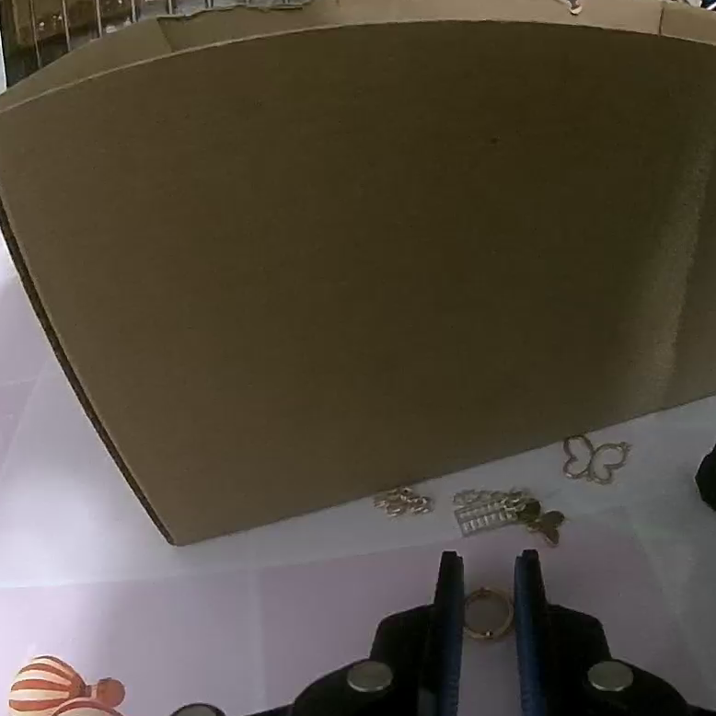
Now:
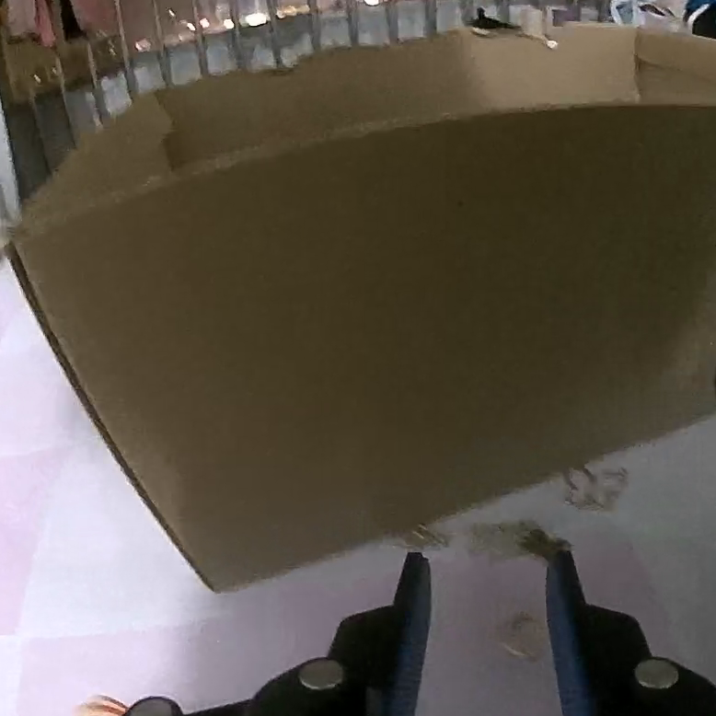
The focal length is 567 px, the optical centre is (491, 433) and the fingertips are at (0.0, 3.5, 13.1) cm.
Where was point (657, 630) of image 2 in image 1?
[651, 620]
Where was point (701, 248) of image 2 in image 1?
out of view
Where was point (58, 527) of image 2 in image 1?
[15, 470]
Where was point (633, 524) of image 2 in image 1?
[634, 501]
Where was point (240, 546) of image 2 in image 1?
[205, 498]
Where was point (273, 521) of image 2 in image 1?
[247, 470]
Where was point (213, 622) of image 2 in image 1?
[170, 580]
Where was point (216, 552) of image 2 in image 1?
[178, 503]
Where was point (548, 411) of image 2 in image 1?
[559, 371]
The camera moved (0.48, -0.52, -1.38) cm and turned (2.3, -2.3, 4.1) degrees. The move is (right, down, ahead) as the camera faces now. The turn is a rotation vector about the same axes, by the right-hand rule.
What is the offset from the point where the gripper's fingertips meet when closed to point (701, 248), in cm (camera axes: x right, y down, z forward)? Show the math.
In image 1: out of view, so can't triangulate
Estimated depth ≈ 13.2 cm
Right of the camera ≈ 5.4 cm
Down from the camera ≈ -4.7 cm
Offset = (right, down, depth) - fingertips = (5.4, -4.7, 13.2) - (0.0, 3.5, 13.1) = (5.4, -8.2, 0.1) cm
Between the fingers? no
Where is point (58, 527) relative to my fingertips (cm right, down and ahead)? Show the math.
In image 1: (15, 470)
Lens distortion: too large to triangulate
Estimated depth ≈ 15.8 cm
Right of the camera ≈ -15.6 cm
Down from the camera ≈ 3.4 cm
Offset = (right, down, depth) - fingertips = (-15.6, 3.4, 15.8) - (0.0, 3.5, 13.1) = (-15.6, -0.1, 2.7) cm
Between the fingers? no
